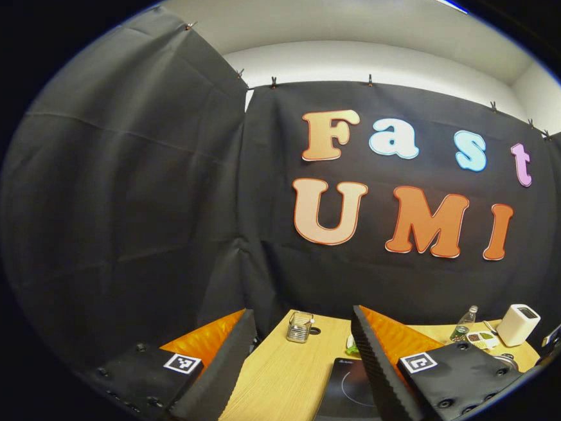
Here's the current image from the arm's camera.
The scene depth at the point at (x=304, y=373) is 39.6 cm.
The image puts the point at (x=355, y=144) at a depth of 84.6 cm.
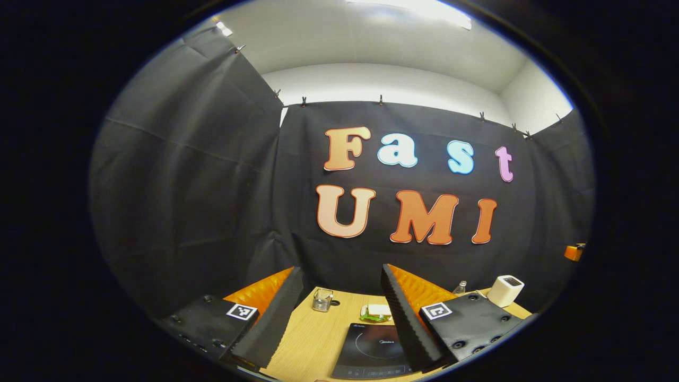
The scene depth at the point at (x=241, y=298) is 7.7 cm.
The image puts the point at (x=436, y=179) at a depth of 83.5 cm.
